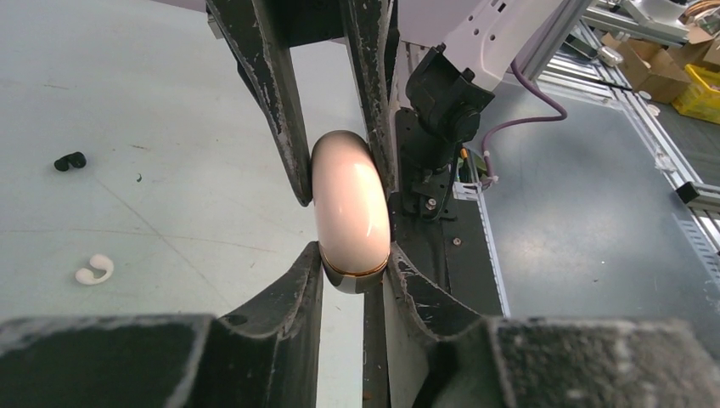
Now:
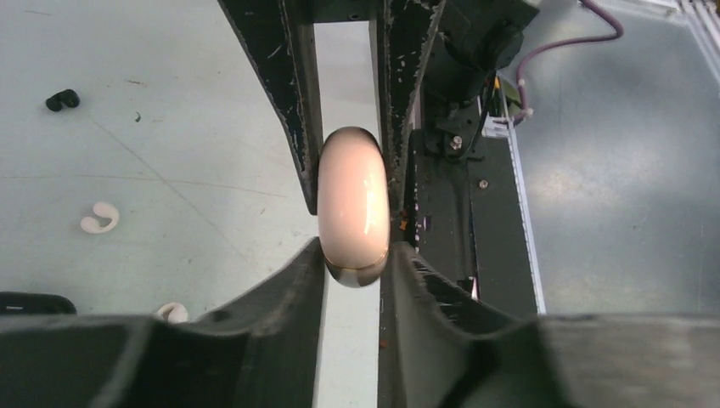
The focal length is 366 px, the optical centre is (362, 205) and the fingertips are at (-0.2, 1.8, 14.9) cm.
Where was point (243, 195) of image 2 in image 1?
[234, 249]
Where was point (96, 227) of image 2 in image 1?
[90, 278]
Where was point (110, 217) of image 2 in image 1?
[105, 268]
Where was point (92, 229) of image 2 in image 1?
[87, 280]
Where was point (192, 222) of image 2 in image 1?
[184, 274]
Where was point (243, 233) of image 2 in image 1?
[233, 285]
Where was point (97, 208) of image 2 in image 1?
[93, 260]
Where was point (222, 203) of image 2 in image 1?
[215, 257]
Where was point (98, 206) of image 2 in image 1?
[95, 258]
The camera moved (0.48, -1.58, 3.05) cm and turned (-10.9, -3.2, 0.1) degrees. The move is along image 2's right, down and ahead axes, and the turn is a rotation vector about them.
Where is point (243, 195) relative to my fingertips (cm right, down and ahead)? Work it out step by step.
Same point in image 1: (234, 249)
Lens distortion: small, but the point shifts too little to triangulate reliably
Estimated depth: about 34.5 cm
Right of the camera = (x - centre x) * depth / focal length = (243 - 362) * 34.5 / 366 = -11.2 cm
Down from the camera = (y - centre y) * depth / focal length = (195 - 205) * 34.5 / 366 = -0.9 cm
From the fingertips = (right, down, depth) - fingertips = (-11.2, -0.9, 34.5) - (-0.2, 1.8, 14.9) = (-11.0, -2.7, 19.6) cm
Between the fingers? no
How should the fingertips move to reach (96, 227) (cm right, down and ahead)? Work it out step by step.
Same point in image 1: (90, 278)
Lens distortion: small
With the camera's turn undone = (90, 278) rotated by (10.9, 3.2, -0.1) degrees = (125, 206)
Disparity in x = 125 - 96 = 29 px
Pixels from centre = 125 - 362 = -237 px
Depth = (focal length * move right - pixels from centre * move ahead) / disparity = (366 * 0.48 - (-237) * 3.05) / 29 = (175.68 - (-722.85)) / 29 = 898.53 / 29 = 31.0 cm
Right of the camera: about -22.8 cm
Down from the camera: about 1.9 cm
From the fingertips = (right, down, depth) - fingertips = (-22.8, 1.9, 31.0) - (-0.2, 1.8, 14.9) = (-22.6, 0.1, 16.1) cm
Between the fingers? no
